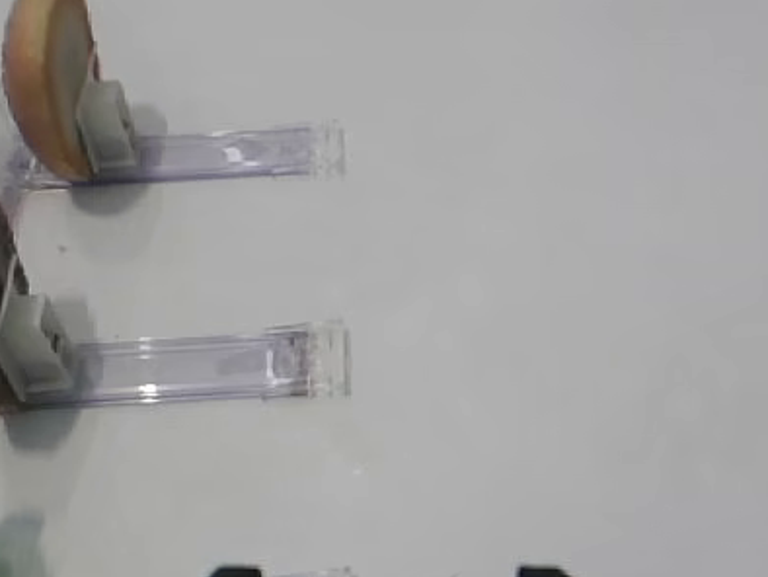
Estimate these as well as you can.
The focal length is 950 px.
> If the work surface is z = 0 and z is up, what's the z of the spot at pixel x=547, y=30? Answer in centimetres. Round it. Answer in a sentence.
Relative to the work surface, the height of the spot at pixel x=547, y=30 is 0 cm.
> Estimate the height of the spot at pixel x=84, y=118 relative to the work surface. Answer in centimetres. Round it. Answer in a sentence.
The spot at pixel x=84, y=118 is 4 cm above the work surface.
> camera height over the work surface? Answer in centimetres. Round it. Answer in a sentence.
The lens's height over the work surface is 32 cm.
